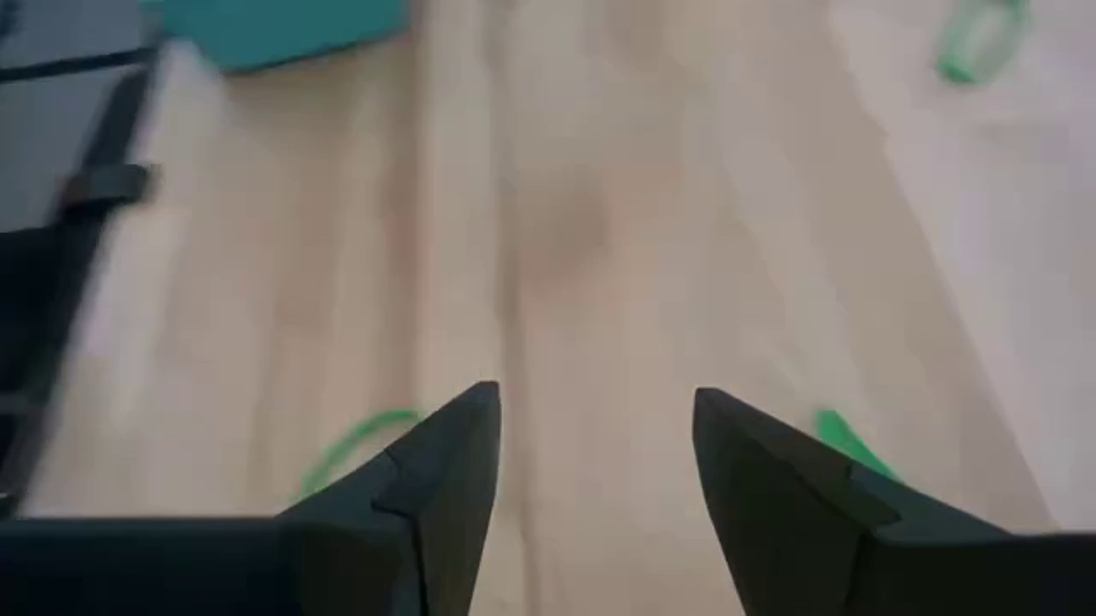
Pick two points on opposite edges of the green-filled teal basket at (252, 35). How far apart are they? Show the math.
Actual span ≈ 12.1 cm
Edge pixels: (175, 35), (389, 35)
Span in pixels = 389 - 175 = 214 px
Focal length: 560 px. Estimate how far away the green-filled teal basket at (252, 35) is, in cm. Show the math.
Distance from the camera = focal length · actual span / span in pixels = 560 · 12.1 / 214 = 31.7 cm
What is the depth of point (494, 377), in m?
0.246
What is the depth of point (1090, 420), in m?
0.208
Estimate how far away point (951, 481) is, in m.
0.205
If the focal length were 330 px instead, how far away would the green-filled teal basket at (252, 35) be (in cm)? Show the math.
Distance from the camera = focal length · actual span / span in pixels = 330 · 12.1 / 214 = 18.7 cm
